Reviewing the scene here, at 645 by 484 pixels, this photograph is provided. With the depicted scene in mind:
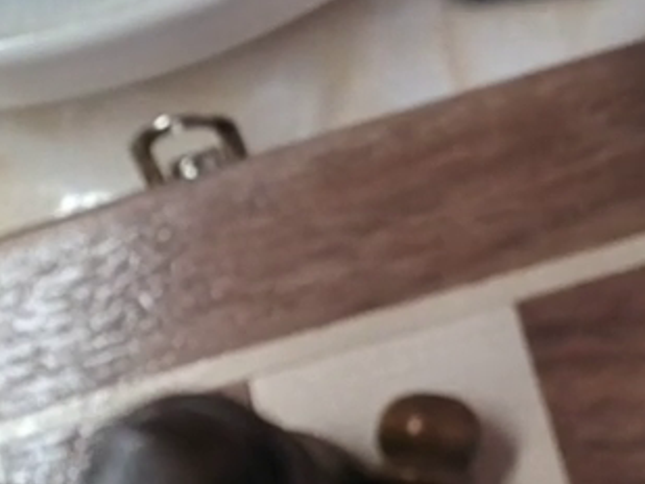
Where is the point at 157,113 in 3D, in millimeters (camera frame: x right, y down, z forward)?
(-24, -19, 156)

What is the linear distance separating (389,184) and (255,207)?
0.052 feet

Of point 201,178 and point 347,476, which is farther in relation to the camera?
point 201,178

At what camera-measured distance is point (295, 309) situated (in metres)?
0.12

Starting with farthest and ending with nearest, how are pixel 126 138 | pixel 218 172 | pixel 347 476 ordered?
pixel 126 138 > pixel 218 172 > pixel 347 476

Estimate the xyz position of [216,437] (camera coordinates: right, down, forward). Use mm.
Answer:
(-7, 12, 65)

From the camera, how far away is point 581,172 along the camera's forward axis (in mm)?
118

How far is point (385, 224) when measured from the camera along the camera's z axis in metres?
0.12

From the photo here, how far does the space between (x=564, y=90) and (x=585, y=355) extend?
0.03 meters

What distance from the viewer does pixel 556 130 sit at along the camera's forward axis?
0.394ft

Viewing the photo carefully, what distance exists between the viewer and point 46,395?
4.81 inches

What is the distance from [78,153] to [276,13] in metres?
0.04

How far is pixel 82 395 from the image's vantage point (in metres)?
0.12

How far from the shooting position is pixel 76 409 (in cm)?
12.1

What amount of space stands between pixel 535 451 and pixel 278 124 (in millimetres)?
64

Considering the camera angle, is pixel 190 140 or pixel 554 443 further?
pixel 190 140

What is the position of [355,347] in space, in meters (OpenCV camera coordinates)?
(0.004, 0.012, 0.118)

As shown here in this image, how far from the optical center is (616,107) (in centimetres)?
12.0

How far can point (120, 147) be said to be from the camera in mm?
155

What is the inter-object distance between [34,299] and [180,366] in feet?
0.07

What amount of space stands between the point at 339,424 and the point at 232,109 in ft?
0.19

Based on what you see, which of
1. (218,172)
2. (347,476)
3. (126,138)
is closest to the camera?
(347,476)
